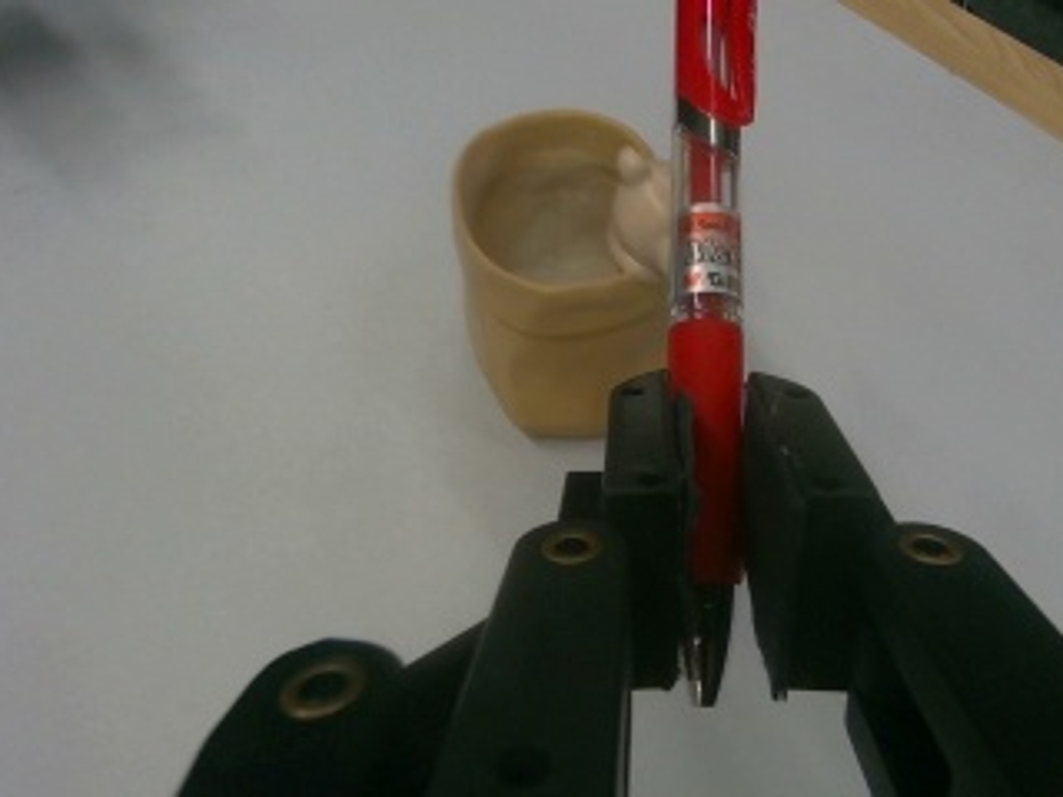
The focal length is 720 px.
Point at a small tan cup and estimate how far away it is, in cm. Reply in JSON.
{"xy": [566, 310], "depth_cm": 20.1}
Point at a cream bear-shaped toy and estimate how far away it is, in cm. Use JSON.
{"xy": [639, 224], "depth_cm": 18.7}
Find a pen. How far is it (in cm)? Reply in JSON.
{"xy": [702, 340], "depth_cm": 10.5}
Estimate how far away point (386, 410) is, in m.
0.26
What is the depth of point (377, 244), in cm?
30.0
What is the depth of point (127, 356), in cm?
26.4
